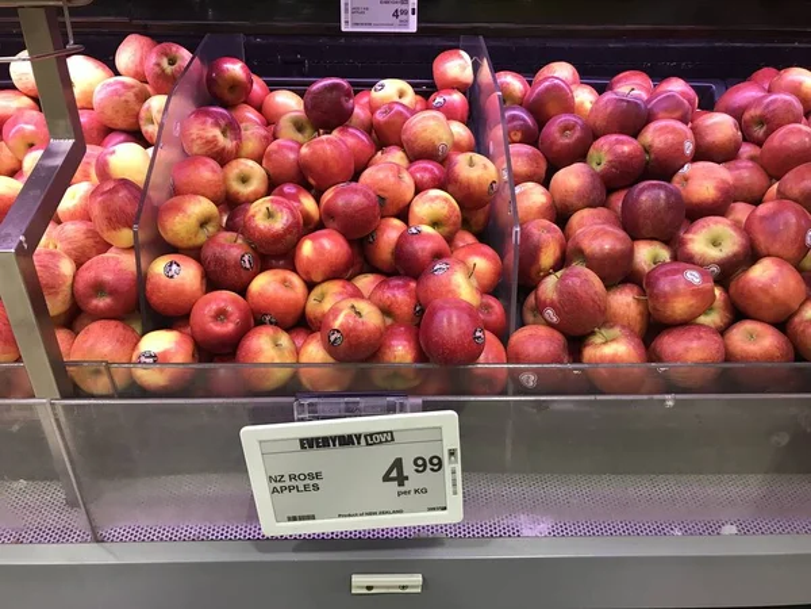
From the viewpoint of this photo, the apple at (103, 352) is 91.9 centimetres away.
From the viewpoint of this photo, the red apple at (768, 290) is 95.8 centimetres away.
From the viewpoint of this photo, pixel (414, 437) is 78.9 centimetres away.
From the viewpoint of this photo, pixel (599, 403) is 84.4 centimetres away.
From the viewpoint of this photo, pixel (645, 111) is 113.6 centimetres away.
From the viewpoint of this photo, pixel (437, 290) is 93.0 centimetres away.
